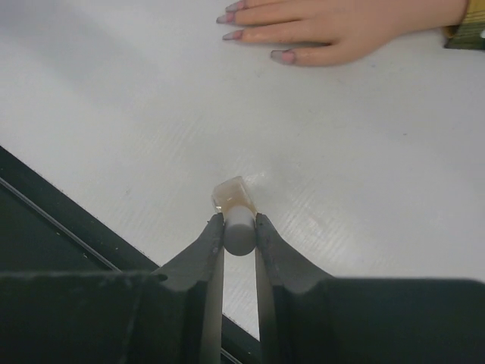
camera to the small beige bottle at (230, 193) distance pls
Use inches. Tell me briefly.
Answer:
I'd estimate 6.7 in.
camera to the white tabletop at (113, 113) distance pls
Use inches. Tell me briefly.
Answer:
I'd estimate 12.7 in.
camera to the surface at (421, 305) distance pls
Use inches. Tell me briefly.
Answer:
I'd estimate 1.3 in.
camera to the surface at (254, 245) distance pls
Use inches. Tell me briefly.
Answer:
I'd estimate 5.2 in.
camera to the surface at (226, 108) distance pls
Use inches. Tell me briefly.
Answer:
I'd estimate 12.3 in.
